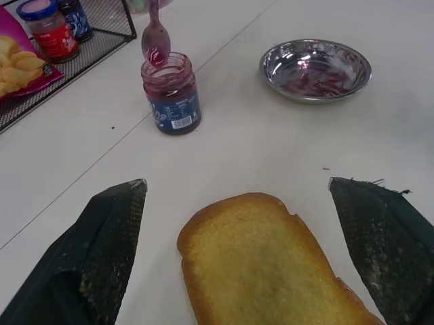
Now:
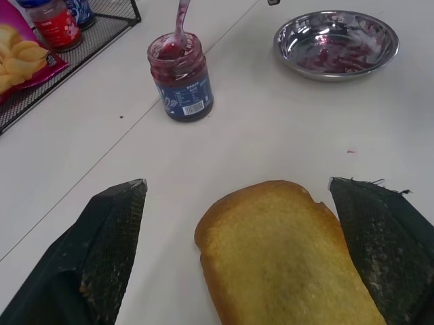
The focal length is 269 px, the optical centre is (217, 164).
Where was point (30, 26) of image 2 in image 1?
[28, 36]
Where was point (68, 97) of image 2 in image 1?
[61, 107]
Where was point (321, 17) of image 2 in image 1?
[304, 45]
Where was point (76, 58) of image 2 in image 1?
[72, 69]
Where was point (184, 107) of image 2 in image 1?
[173, 121]
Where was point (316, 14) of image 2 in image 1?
[299, 42]
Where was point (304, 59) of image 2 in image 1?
[287, 82]
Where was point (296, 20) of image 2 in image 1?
[280, 46]
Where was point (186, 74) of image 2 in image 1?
[176, 91]
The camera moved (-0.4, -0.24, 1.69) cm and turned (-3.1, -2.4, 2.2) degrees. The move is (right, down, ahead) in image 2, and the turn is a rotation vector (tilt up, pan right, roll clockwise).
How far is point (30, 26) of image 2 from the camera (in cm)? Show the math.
Match in image 1: (28, 36)
Lens distortion: small
Corrected for the turn = (28, 36) rotated by (3.1, 2.4, -2.2) degrees = (35, 29)
Parallax in x = 35 − 30 = 5 px, too small to triangulate
Estimated depth ≈ 44.6 cm
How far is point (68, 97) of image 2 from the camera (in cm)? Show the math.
Match in image 1: (61, 107)
Lens distortion: small
Corrected for the turn = (61, 107) rotated by (3.1, 2.4, -2.2) degrees = (72, 99)
Parallax in x = 72 − 68 = 4 px, too small to triangulate
Estimated depth ≈ 36.0 cm
